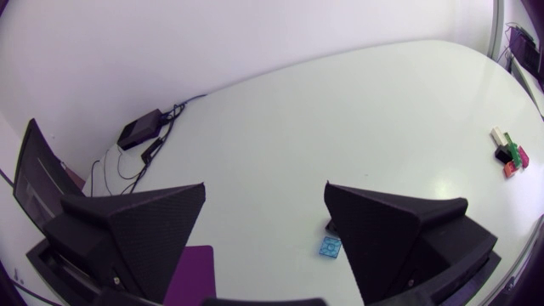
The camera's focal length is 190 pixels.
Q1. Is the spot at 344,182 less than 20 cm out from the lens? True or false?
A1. false

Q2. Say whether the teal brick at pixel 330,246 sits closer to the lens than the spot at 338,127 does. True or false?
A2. true

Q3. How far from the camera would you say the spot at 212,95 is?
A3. 71.7 cm

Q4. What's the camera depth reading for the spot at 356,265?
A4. 6.7 cm

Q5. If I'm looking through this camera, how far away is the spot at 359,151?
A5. 37.2 cm

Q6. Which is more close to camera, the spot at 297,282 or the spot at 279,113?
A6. the spot at 297,282

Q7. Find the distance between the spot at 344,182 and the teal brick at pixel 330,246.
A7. 13.0 cm

